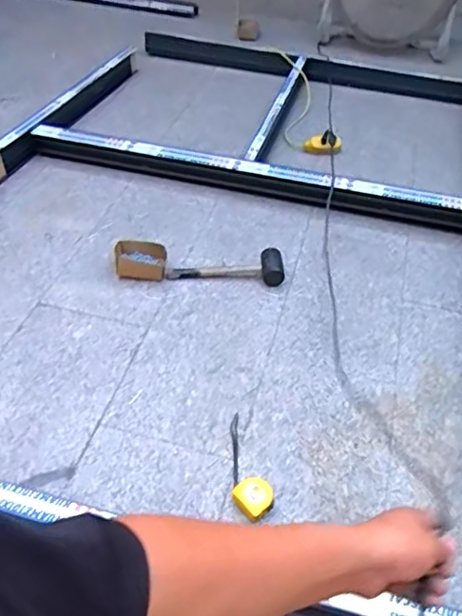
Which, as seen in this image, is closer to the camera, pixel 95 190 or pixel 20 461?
pixel 20 461

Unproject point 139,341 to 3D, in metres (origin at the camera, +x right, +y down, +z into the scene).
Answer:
(-0.218, 0.081, 1.308)

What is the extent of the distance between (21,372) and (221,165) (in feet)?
2.989

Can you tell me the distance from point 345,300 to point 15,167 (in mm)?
1116

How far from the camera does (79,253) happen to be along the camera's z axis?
154.0cm

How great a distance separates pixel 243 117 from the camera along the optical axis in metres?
2.189

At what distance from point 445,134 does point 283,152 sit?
625 millimetres

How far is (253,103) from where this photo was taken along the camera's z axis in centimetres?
224.8

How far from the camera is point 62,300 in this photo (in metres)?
1.404

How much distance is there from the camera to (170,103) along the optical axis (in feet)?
7.277

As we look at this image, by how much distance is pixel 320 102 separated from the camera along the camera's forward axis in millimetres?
2260

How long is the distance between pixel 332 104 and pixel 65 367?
1.596 metres

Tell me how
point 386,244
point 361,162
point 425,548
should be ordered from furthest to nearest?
1. point 361,162
2. point 386,244
3. point 425,548

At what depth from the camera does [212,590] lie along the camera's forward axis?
1.297 feet

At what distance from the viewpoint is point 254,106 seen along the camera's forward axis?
2232 millimetres

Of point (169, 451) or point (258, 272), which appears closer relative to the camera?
point (169, 451)

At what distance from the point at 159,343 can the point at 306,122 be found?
1249 millimetres

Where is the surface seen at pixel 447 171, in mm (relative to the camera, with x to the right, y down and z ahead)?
(757, -475, 1962)

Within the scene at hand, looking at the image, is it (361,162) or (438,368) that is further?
(361,162)

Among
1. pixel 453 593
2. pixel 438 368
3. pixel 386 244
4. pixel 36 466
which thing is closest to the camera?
pixel 453 593

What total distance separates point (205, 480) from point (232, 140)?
56.65 inches

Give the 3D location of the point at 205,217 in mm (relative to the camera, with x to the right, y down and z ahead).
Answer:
(-76, -272, 1686)

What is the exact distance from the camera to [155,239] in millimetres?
1585
